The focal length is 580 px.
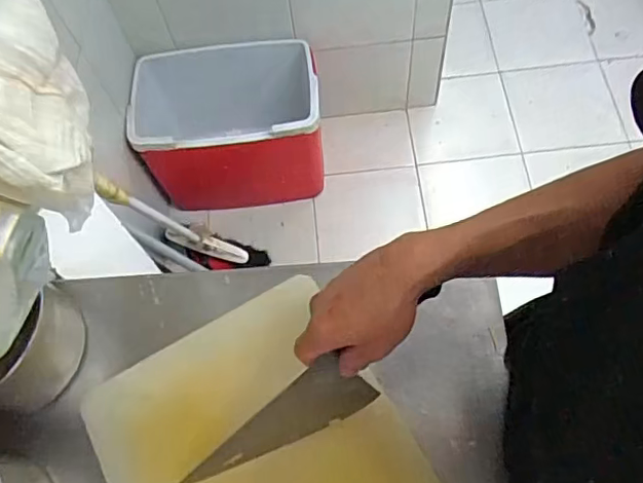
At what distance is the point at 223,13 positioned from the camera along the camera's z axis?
1.421 meters

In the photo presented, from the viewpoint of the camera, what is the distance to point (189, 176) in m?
1.510

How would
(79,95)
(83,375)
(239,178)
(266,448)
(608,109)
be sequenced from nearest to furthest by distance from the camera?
(79,95)
(266,448)
(83,375)
(239,178)
(608,109)

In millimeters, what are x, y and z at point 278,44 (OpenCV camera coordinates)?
(-107, -494, 1451)

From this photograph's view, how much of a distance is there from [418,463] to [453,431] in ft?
0.146

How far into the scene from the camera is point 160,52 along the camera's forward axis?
1.494 meters

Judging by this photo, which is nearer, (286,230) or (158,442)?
(158,442)

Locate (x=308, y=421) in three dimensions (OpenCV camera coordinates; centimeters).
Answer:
(-1.2, 16.6, 53.1)

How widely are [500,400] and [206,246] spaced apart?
3.370 feet

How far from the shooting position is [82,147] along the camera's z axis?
408 mm

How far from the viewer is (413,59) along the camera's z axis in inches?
62.75

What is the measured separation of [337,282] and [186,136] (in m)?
1.328

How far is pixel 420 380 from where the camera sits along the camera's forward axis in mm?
557

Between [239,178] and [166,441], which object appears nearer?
[166,441]

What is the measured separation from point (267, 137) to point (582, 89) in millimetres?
1007

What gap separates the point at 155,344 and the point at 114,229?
1.260 ft

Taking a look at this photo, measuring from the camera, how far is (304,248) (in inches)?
65.75

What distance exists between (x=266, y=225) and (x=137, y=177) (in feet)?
1.250

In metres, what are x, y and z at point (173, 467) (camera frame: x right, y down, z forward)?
(-0.132, 0.201, 0.515)

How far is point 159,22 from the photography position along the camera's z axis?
1.412m

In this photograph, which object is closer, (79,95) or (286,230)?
(79,95)

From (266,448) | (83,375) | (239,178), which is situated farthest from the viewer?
(239,178)

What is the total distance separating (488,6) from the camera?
1825mm
